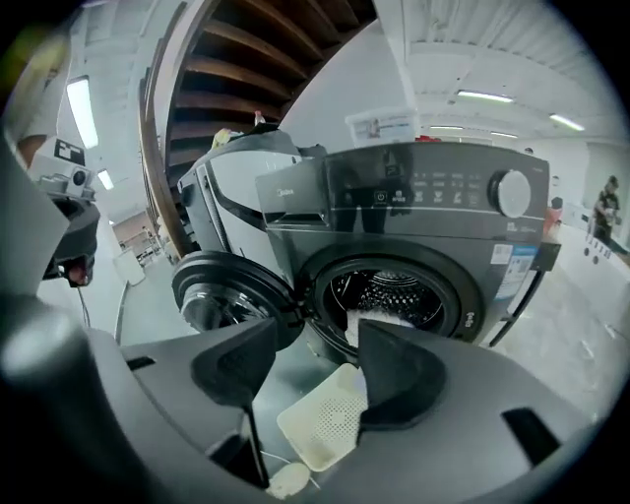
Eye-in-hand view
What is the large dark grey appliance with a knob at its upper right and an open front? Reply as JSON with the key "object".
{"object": "washing machine"}
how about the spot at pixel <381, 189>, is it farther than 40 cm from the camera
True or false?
false
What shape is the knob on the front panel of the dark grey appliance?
Round
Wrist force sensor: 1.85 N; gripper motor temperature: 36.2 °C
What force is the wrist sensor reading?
The wrist force sensor reads 1.85 N.
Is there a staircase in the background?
Yes, there is.
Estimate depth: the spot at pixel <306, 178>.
25.0 cm
